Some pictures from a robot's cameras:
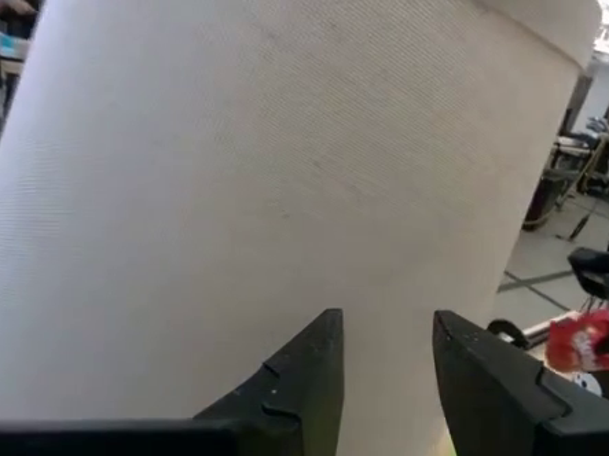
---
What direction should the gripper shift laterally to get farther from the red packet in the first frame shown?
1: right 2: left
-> 2: left
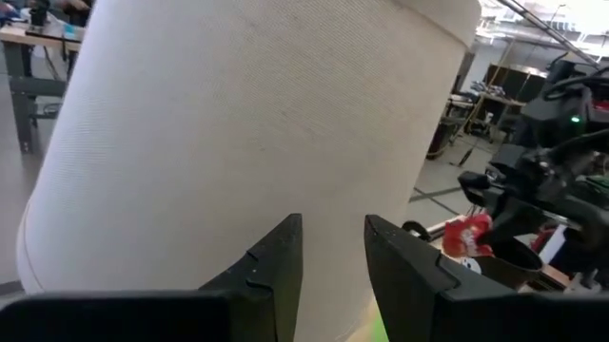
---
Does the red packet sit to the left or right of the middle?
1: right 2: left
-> 1: right
